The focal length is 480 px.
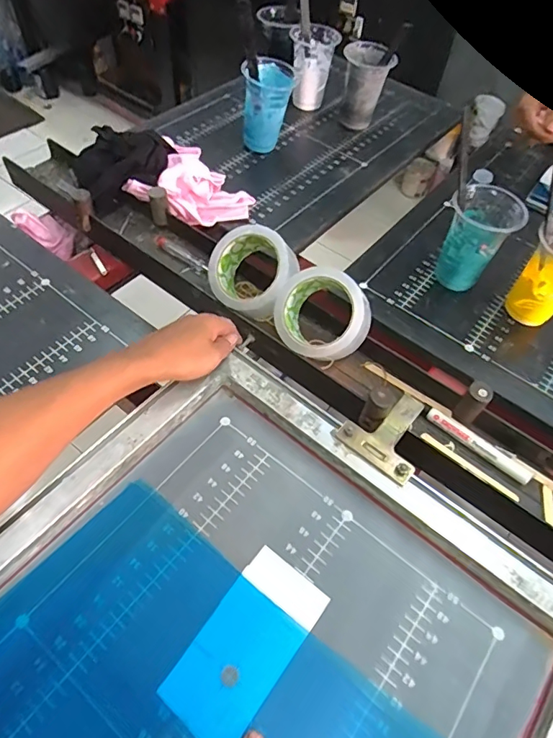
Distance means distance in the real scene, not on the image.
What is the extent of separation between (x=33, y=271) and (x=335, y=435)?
17.82 inches

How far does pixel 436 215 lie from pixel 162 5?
1.769 metres

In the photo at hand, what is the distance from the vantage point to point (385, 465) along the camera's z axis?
47.3 cm

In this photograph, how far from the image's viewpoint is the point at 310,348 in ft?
1.772

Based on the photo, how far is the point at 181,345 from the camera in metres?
0.468

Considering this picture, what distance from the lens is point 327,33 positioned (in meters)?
0.882

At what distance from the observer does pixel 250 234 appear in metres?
0.579

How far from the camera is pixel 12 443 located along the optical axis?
0.355 m

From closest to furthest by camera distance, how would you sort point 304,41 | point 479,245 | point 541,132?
point 479,245 → point 541,132 → point 304,41

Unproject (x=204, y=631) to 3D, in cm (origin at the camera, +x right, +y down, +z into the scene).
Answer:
(-6.0, 22.0, 40.6)

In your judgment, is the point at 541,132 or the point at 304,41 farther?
the point at 304,41

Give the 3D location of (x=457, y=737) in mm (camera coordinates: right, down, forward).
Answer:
(141, 286, 376)

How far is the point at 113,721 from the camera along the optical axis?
1.212 ft

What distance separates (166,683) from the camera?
385mm

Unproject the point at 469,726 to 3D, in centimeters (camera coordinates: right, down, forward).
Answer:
(15.2, 28.1, 38.1)

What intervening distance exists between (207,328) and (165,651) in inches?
11.43

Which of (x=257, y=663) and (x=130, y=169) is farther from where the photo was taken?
(x=130, y=169)

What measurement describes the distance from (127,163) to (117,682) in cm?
60.4

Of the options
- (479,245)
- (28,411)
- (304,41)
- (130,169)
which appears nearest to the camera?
(28,411)

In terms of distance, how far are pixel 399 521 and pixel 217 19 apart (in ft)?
7.180

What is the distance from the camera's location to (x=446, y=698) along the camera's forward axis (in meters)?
0.392

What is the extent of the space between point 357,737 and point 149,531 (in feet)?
0.778

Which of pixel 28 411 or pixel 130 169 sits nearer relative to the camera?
pixel 28 411
